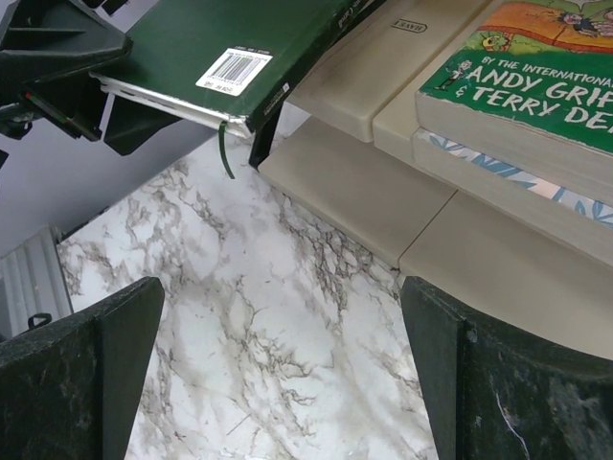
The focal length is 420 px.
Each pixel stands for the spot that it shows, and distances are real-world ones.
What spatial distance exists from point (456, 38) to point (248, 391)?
0.37 metres

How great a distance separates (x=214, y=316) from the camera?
0.49 m

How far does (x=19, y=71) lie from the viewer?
0.24 m

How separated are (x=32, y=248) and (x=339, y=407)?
538 millimetres

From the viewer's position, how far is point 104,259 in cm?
58.5

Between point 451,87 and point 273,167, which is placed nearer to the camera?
point 451,87

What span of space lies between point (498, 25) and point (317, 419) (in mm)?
355

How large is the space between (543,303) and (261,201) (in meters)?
0.34

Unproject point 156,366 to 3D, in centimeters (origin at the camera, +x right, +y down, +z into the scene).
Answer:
(-17.5, 15.9, 47.7)

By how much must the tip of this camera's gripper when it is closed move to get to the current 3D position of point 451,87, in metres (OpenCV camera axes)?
(0.077, -0.085, 0.045)

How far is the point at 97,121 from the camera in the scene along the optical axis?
0.32 m

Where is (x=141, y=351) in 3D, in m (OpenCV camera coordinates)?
(-0.051, 0.037, 0.126)

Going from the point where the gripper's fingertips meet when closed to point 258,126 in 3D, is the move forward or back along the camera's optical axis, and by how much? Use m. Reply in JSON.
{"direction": "forward", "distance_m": 0.059}

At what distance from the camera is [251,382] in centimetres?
43.6

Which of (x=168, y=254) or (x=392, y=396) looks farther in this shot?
(x=168, y=254)

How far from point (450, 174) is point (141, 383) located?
17.3 cm

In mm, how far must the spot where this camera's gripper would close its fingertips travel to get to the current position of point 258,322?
335

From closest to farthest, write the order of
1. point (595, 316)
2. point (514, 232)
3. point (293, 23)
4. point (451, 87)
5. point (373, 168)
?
point (451, 87) → point (293, 23) → point (595, 316) → point (514, 232) → point (373, 168)

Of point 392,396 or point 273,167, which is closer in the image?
point 392,396

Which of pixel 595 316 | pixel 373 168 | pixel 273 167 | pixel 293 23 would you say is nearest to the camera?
pixel 293 23

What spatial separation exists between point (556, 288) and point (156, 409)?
42.3 centimetres

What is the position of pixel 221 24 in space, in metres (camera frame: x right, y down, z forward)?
(-0.052, -0.127, 0.254)

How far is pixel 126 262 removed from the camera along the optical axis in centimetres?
57.1

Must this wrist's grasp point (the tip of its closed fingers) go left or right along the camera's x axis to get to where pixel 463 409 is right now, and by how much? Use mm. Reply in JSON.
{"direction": "right", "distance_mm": 46}

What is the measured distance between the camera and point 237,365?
0.45 meters

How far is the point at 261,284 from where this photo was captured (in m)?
0.49

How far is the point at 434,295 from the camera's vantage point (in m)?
0.12
